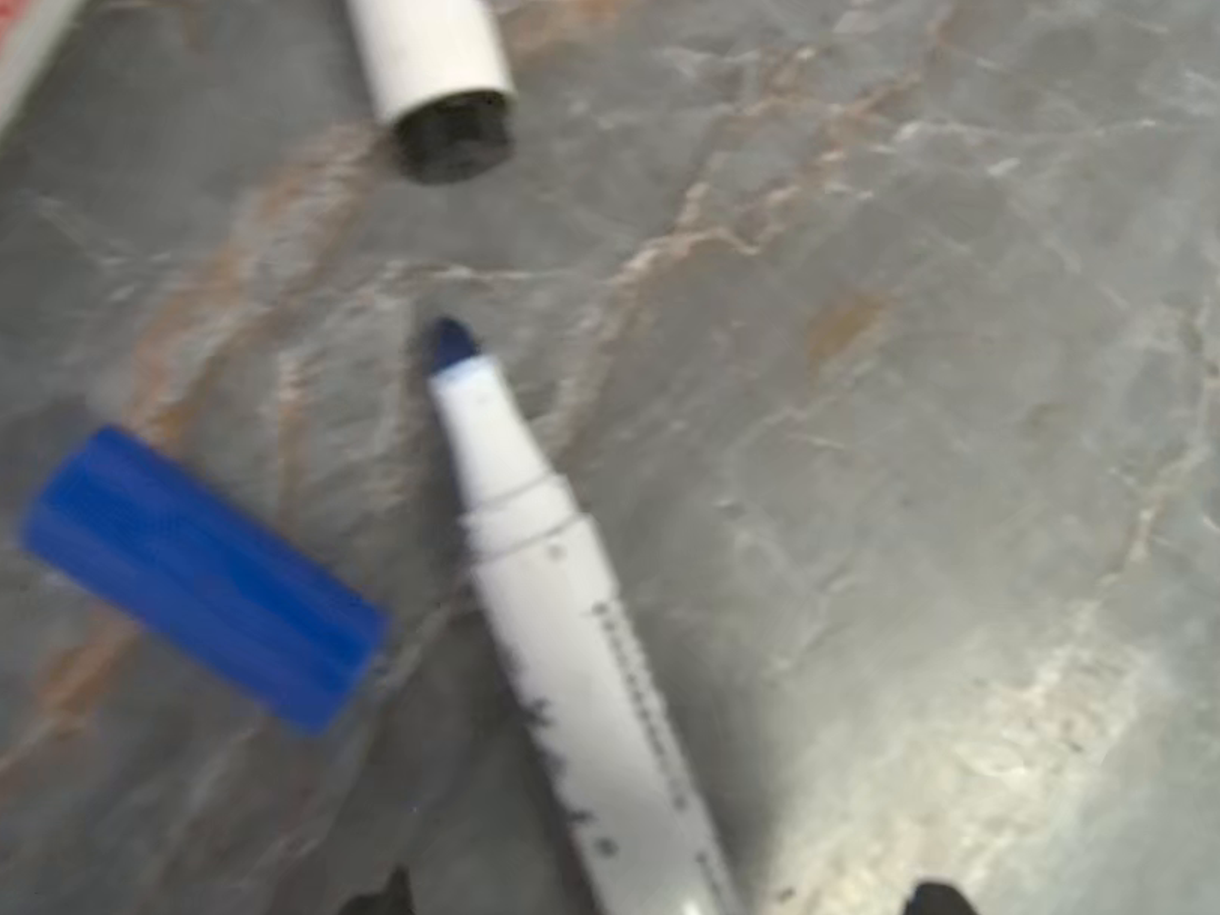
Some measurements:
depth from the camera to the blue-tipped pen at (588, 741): 11 centimetres.
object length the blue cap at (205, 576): 4 centimetres.
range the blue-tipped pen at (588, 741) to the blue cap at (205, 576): 4 centimetres.
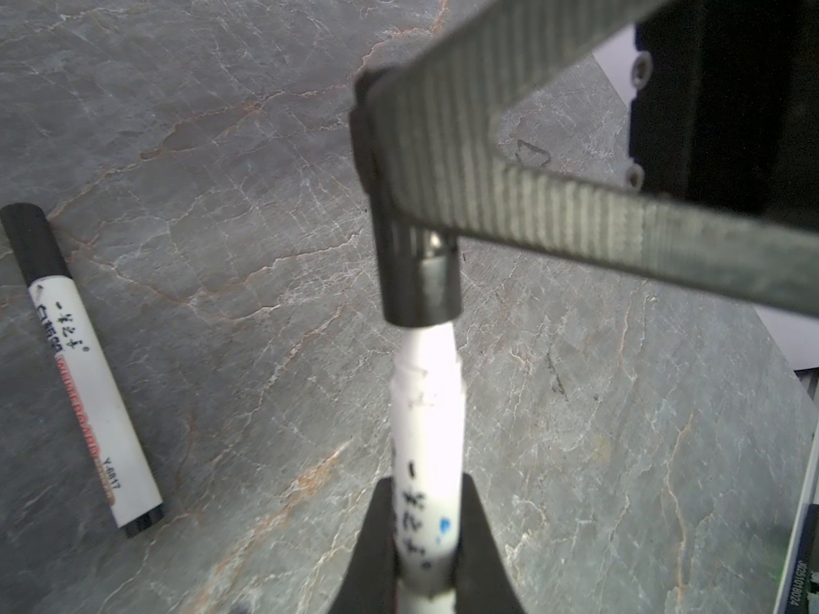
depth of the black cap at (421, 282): 5 centimetres.
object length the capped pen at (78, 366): 14 centimetres.
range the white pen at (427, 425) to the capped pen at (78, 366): 16 centimetres.
